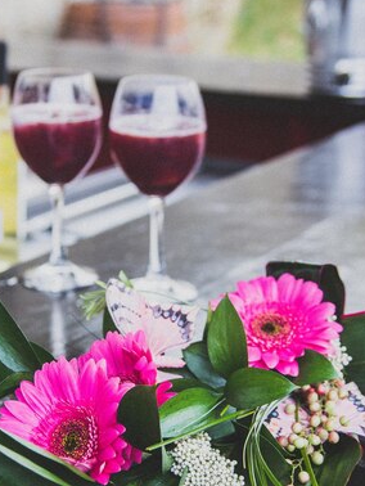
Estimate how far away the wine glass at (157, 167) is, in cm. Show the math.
Opposite edges: (156, 74), (156, 296)
Actual size ≈ 21.6 cm
Apparent size = 296 - 74 = 222 px
Focal length ≈ 920 px
Distance = focal length * actual size / apparent size = 920 * 21.6 / 222 = 89.5 cm
